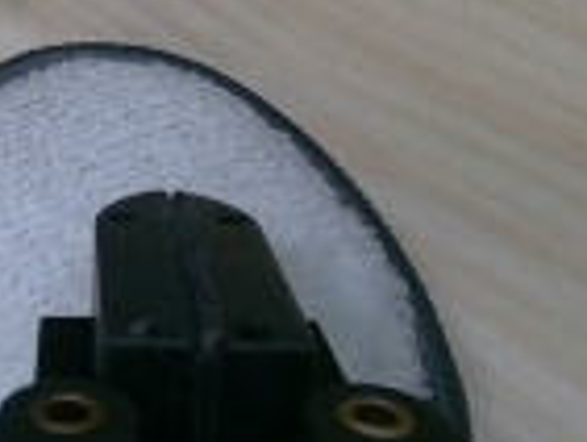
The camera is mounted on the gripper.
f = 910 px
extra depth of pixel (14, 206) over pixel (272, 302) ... 37 mm
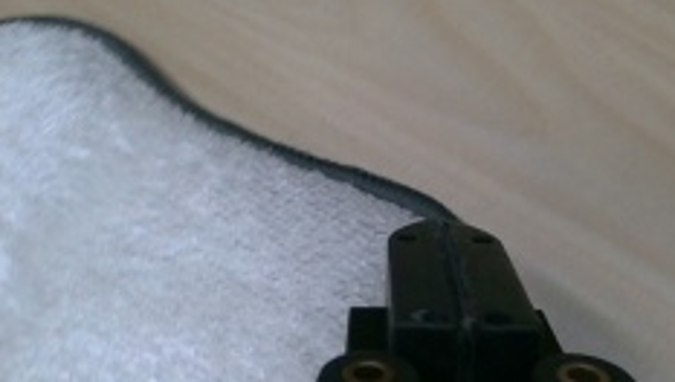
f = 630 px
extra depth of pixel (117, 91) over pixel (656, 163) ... 31 mm
